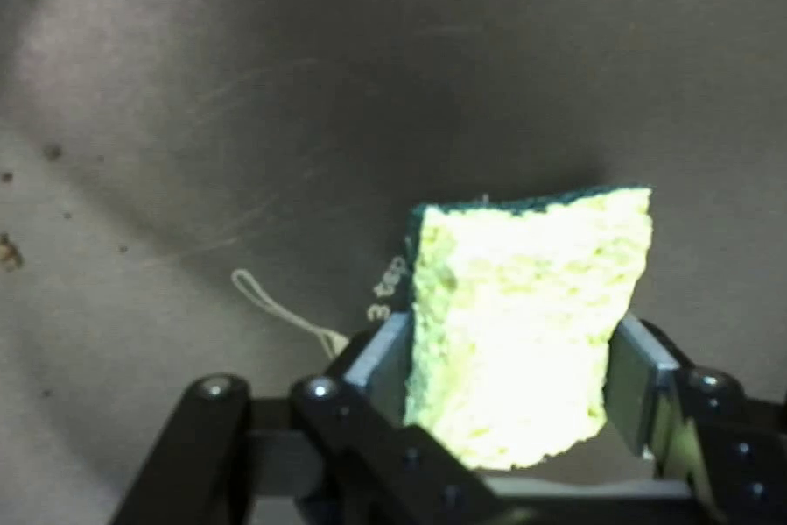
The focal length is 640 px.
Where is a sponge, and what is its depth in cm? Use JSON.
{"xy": [527, 266], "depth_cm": 13.5}
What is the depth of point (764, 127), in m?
0.15
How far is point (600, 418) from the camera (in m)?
0.15
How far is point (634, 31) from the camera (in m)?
0.14
